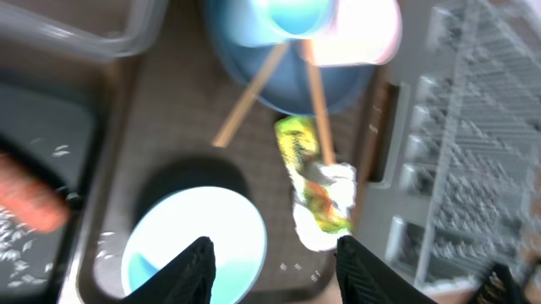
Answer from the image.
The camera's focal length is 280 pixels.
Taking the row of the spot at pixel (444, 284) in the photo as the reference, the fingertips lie above it.
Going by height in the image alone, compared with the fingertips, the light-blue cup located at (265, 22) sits higher.
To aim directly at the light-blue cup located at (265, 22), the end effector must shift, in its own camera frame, up.
